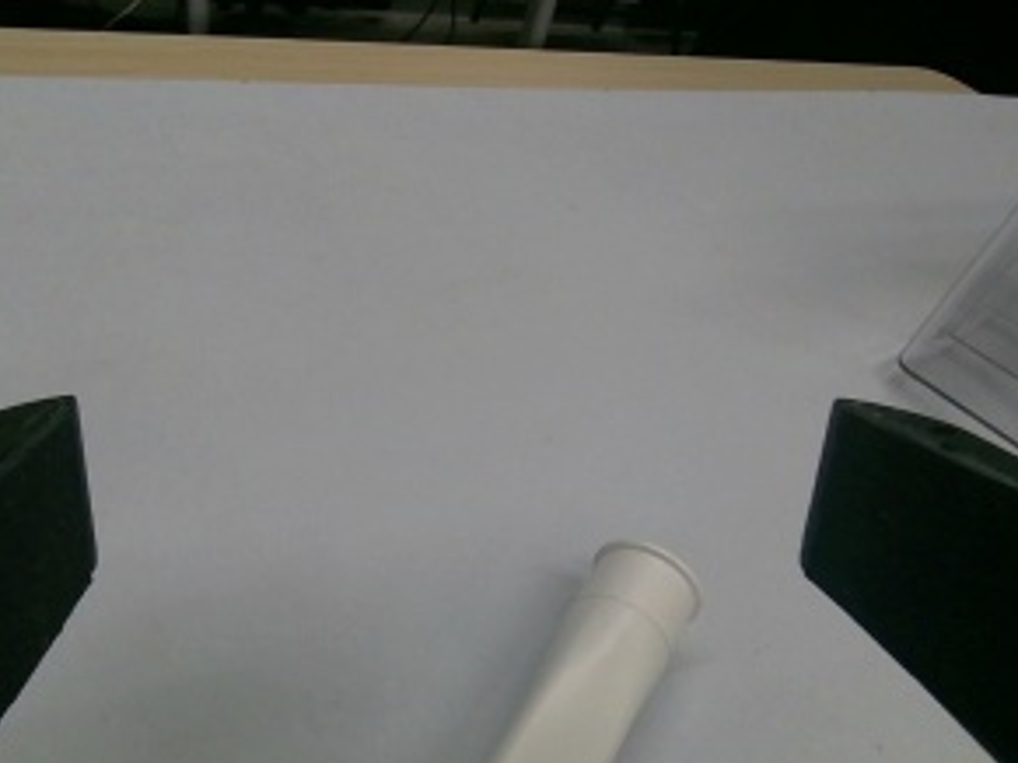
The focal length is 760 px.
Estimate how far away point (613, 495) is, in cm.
22.5
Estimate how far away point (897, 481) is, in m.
0.084
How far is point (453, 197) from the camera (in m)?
0.317
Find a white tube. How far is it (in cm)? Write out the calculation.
Pixel: (592, 687)
Endpoints: (537, 685), (623, 732)
Apparent size = √((623 − 537)² + (732 − 685)²) = 98 px
Real size ≈ 2.0 cm
Depth = focal length × real size / apparent size = 760 × 2.0 / 98 = 15.5 cm
